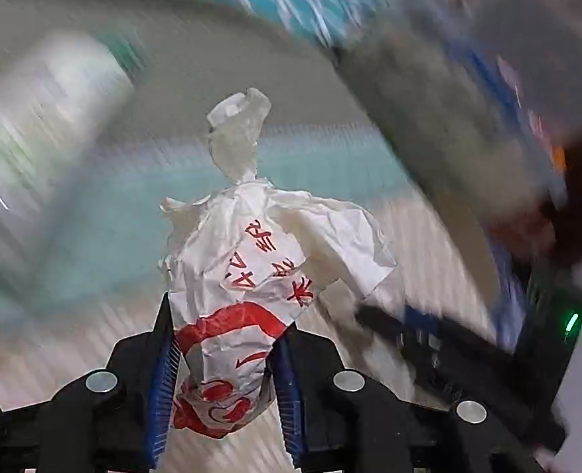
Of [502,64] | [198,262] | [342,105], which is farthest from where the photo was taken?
[502,64]

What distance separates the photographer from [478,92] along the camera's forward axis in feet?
1.952

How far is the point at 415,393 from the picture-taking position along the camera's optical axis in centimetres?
33.1

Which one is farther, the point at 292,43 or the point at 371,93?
the point at 371,93

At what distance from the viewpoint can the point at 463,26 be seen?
2.058 ft

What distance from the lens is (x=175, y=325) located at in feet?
0.317

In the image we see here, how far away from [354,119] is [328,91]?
0.167 ft

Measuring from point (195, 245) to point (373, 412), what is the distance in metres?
0.060

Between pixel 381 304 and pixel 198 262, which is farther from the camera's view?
pixel 381 304

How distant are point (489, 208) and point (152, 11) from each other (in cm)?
62.9

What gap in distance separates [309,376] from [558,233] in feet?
5.098

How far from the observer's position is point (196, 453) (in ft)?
0.628

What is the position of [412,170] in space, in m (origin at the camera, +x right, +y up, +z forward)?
(0.226, 0.116, 0.721)

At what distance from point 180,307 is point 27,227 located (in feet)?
0.446

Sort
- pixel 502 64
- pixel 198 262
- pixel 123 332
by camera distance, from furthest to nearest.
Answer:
1. pixel 502 64
2. pixel 123 332
3. pixel 198 262

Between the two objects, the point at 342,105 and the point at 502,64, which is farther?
the point at 502,64

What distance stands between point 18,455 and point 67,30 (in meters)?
0.339

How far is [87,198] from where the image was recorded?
0.726ft

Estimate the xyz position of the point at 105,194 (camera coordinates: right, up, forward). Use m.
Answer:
(-0.114, 0.026, 0.232)

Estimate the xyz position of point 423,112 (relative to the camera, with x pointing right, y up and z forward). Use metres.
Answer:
(0.237, 0.211, 0.667)

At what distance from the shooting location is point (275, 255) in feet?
0.347

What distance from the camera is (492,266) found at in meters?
0.670

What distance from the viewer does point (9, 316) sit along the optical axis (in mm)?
159
